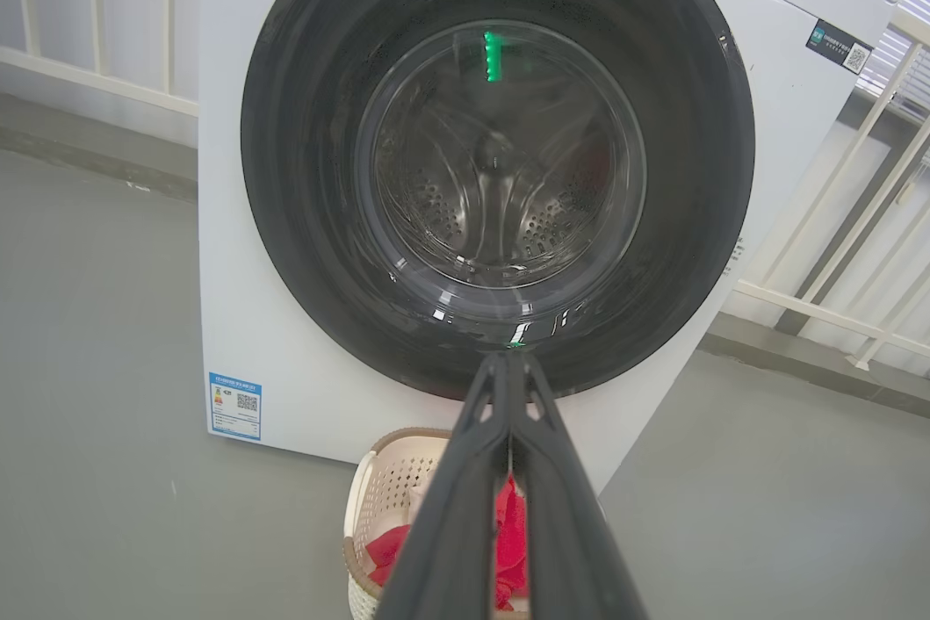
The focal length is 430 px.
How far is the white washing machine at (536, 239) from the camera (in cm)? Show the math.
Actual size ~ 63.2 cm
Opposite edges: (199, 239), (761, 239)
Size in the image = 761 - 199 = 562 px
Depth = focal length * actual size / size in the image = 430 * 63.2 / 562 = 48.4 cm
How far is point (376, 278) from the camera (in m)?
0.481
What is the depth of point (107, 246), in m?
0.934
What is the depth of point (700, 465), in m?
0.961
